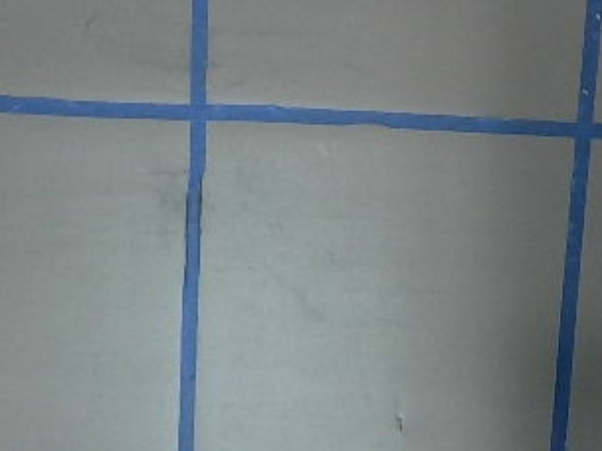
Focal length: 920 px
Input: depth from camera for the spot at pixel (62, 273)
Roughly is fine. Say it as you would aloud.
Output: Sixty centimetres.
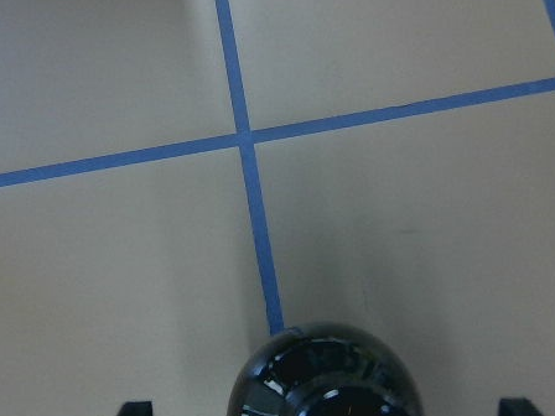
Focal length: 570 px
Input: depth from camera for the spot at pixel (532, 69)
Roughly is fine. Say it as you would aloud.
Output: Forty-one centimetres.
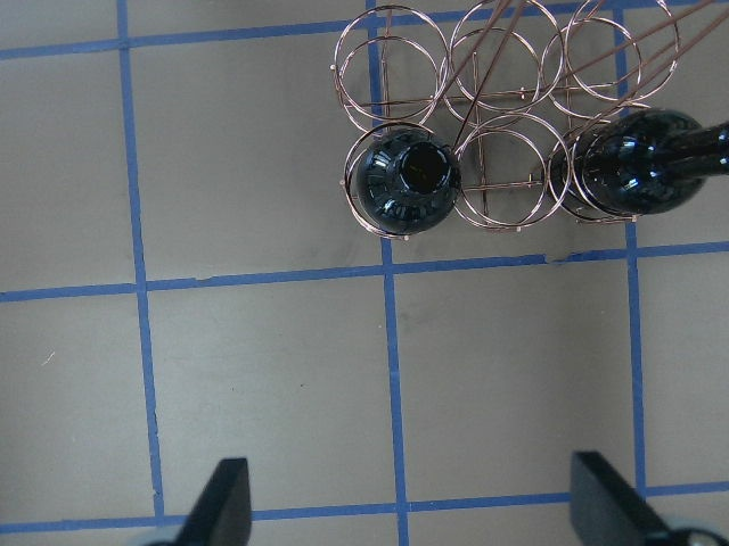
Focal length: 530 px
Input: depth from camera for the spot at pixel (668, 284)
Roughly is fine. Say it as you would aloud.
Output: Fifty-two centimetres.
